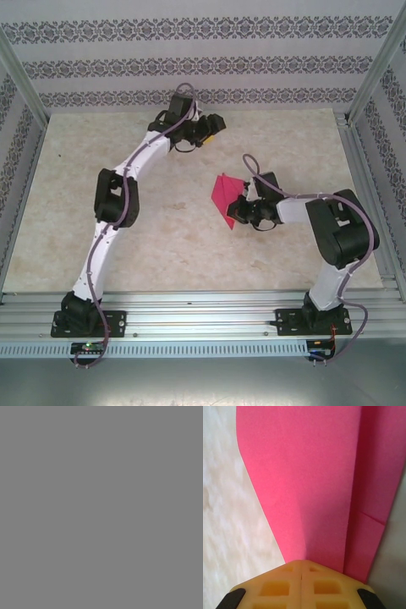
Operator: Given the gripper's current pointing direction, how far ahead of the fingertips is the paper plane located at (x=306, y=472)? Measure in inches.
Robot: about 0.4 inches
Operator: Would the jaws have to travel up or down in the wrist-cam image to be aimed directly at the paper plane located at (x=306, y=472)?
Robot: up
